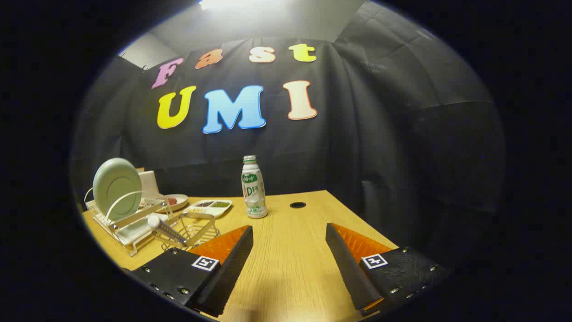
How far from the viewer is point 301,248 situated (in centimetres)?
20.9

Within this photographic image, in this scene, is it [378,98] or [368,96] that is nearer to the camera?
[378,98]

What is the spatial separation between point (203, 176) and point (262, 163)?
0.332 m

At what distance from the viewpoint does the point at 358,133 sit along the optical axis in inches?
29.97

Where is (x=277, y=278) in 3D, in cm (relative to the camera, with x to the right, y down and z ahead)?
(-1.4, 17.8, 13.8)

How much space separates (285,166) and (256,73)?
2.332ft

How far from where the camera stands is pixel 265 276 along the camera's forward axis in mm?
142

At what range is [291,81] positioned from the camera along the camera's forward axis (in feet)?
2.709

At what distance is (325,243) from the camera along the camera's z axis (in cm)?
21.3

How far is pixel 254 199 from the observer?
1.233 ft

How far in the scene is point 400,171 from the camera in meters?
0.481

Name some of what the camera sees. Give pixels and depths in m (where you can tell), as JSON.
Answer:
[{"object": "black cloth wall", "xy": [360, 148], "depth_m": 0.743}, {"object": "bright light", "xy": [223, 2]}, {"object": "gray ceiling", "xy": [269, 22]}, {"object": "light wood table", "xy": [291, 271], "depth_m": 0.151}]

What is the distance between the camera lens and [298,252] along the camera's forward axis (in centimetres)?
19.9

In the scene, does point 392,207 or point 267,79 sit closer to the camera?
point 392,207

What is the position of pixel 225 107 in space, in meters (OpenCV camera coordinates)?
(-0.345, -0.353, 0.751)

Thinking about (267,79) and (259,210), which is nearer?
(259,210)

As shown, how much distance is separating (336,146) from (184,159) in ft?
2.794

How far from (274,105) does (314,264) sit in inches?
32.95
